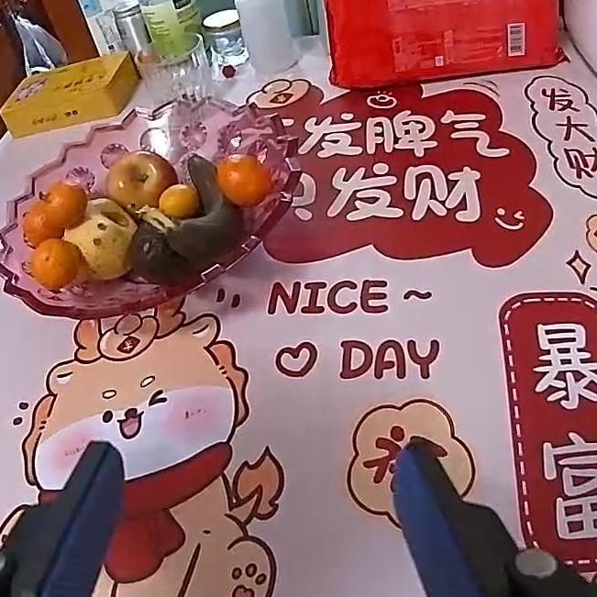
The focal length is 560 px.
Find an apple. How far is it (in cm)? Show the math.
Location: (136, 181)
Edge pixels: (119, 203), (160, 155)
Span in the image = √((160 − 119)² + (203 − 155)²) = 63 px
Real span ≈ 5.8 cm
Distance from the camera = focal length × real span / span in the image = 560 × 5.8 / 63 = 51.6 cm
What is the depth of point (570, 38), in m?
0.606
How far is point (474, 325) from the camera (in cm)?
38.5
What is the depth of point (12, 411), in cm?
42.4
